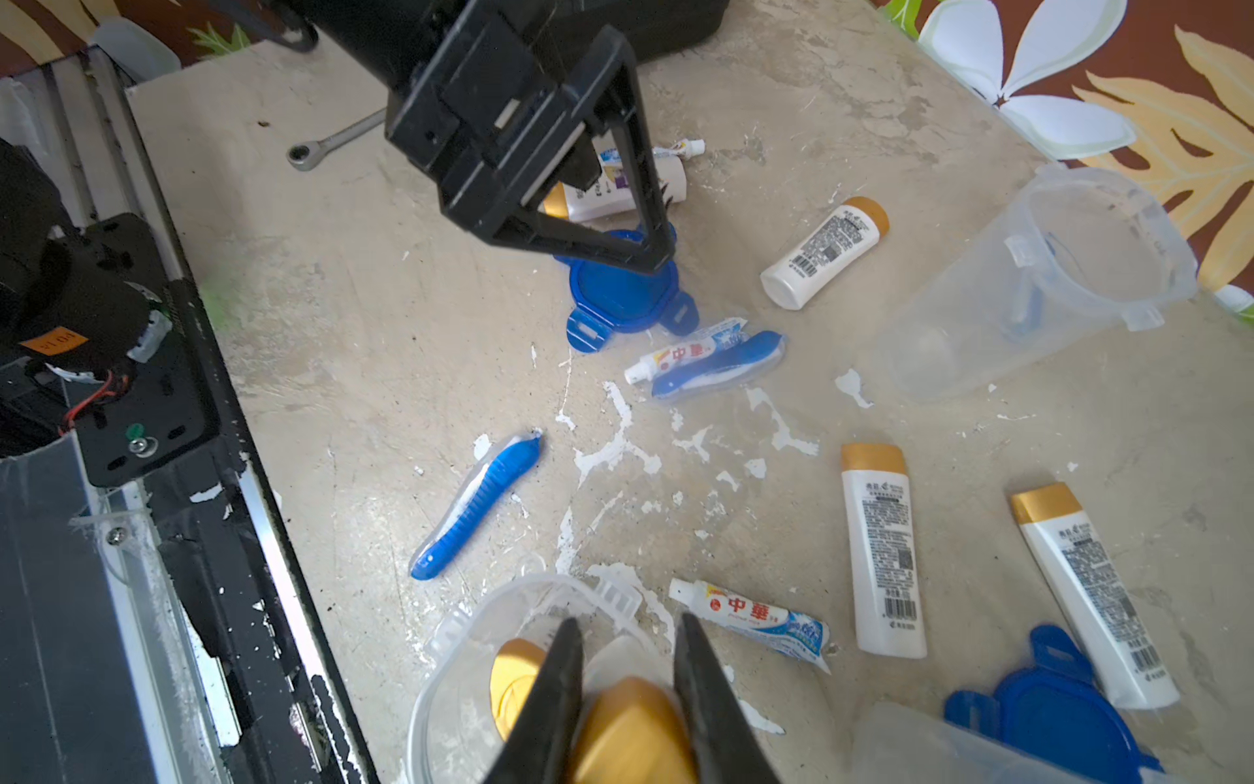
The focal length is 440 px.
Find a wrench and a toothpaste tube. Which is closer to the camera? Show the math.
Wrench: at (307, 153), depth ≈ 38.0 cm
Toothpaste tube: at (790, 632), depth ≈ 26.1 cm
Depths: 26.1 < 38.0
Closer to the camera: toothpaste tube
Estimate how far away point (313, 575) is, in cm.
27.4
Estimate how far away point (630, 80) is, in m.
0.12
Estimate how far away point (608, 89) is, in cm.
12.6
